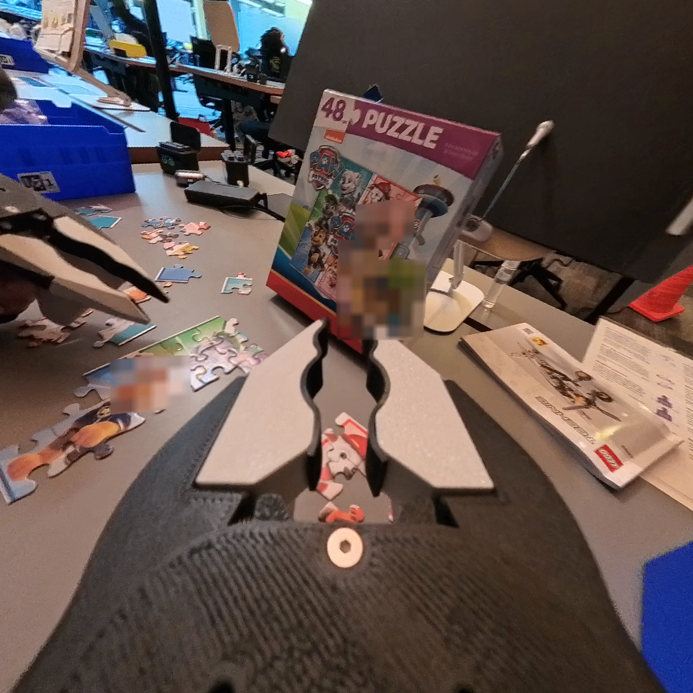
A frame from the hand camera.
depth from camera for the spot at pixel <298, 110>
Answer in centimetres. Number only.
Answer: 37.8
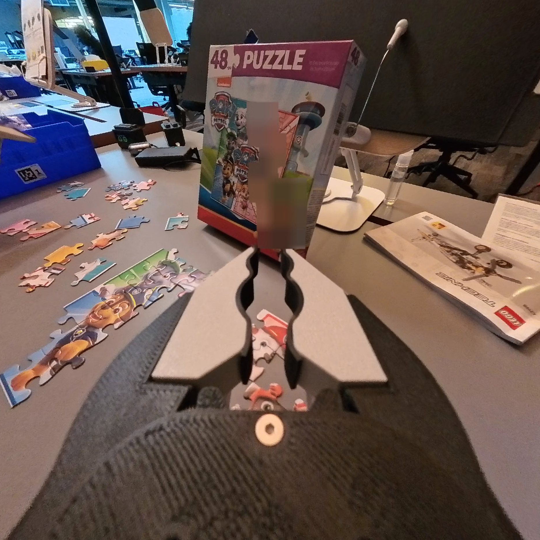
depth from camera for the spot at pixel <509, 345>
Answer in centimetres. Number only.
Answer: 21.7
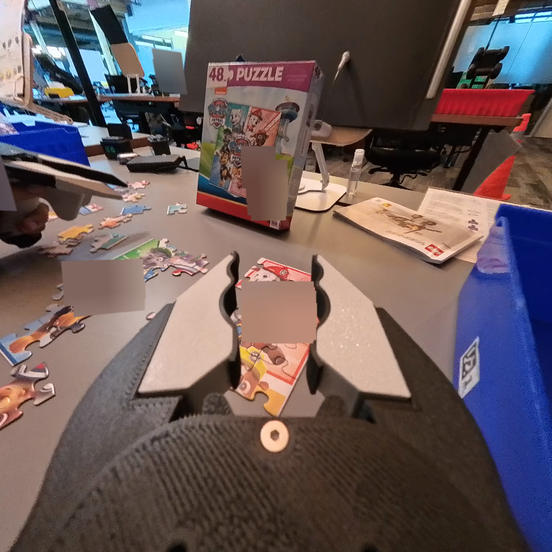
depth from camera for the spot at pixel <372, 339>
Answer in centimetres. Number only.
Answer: 7.7
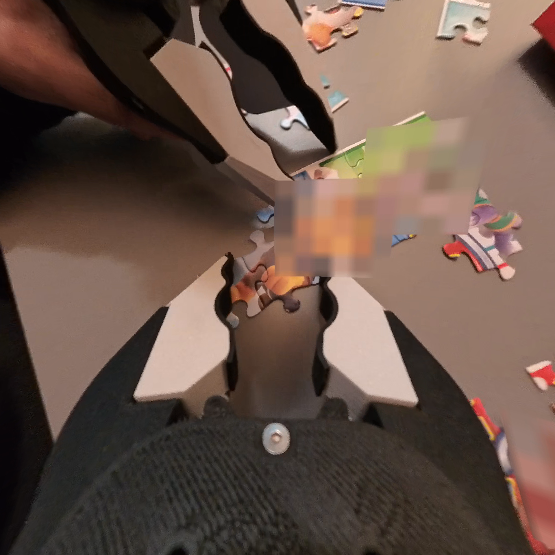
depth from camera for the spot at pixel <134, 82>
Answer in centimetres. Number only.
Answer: 8.2
